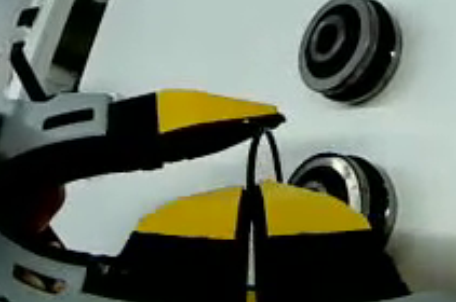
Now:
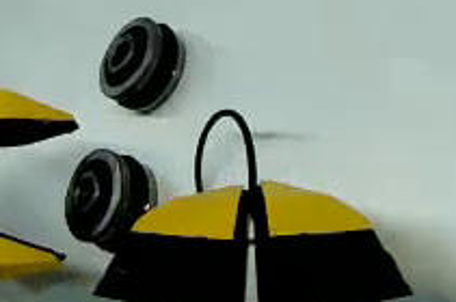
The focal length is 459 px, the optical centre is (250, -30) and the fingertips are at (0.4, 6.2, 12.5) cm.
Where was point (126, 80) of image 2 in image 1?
[341, 69]
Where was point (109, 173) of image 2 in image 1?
[341, 181]
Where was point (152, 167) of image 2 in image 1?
[385, 167]
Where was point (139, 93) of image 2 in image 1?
[357, 83]
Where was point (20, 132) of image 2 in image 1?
[213, 138]
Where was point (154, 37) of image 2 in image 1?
[367, 15]
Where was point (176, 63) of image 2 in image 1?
[394, 43]
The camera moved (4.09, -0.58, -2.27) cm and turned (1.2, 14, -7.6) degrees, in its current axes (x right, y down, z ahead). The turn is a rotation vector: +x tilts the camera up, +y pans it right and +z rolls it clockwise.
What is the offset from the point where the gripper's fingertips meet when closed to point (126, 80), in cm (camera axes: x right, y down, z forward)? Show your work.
Same point in image 1: (341, 69)
Lens distortion: too large to triangulate
Estimated depth ≈ 18.9 cm
Right of the camera ≈ -5.3 cm
Down from the camera ≈ 4.8 cm
From the fingertips = (right, down, depth) - fingertips = (-5.3, 4.8, 18.9) - (0.4, 6.2, 12.5) = (-5.7, -1.4, 6.4) cm
Between the fingers? no
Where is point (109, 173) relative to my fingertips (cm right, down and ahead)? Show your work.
Same point in image 1: (341, 181)
Lens distortion: too large to triangulate
Estimated depth ≈ 16.0 cm
Right of the camera ≈ -5.5 cm
Down from the camera ≈ 7.9 cm
From the fingertips = (right, down, depth) - fingertips = (-5.5, 7.9, 16.0) - (0.4, 6.2, 12.5) = (-5.9, 1.7, 3.5) cm
Between the fingers? no
